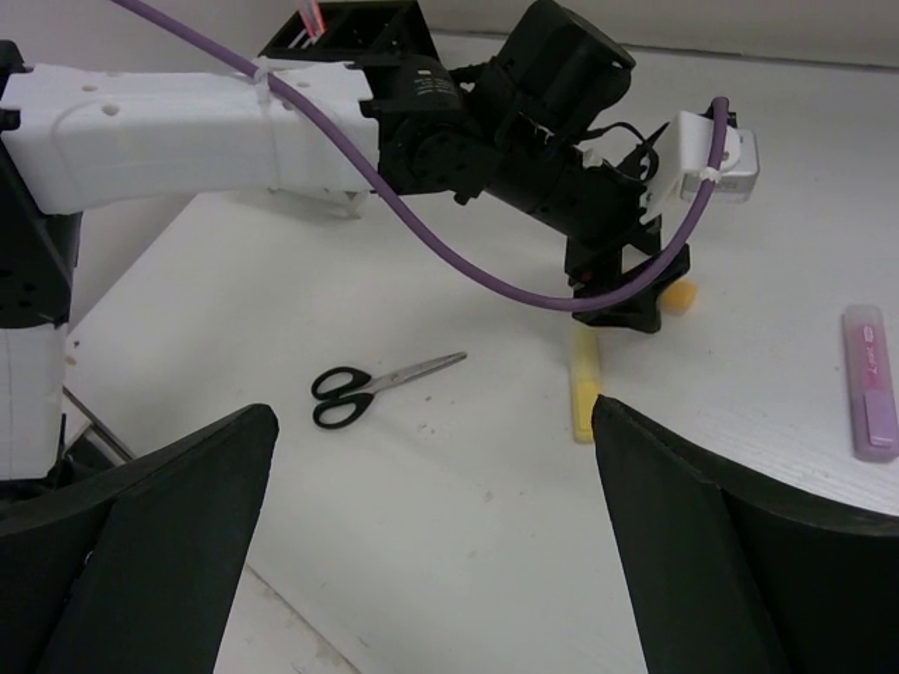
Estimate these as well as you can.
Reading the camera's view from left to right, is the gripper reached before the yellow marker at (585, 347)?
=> Yes.
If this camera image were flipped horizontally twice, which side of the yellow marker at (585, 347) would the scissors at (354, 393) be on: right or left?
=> Left.
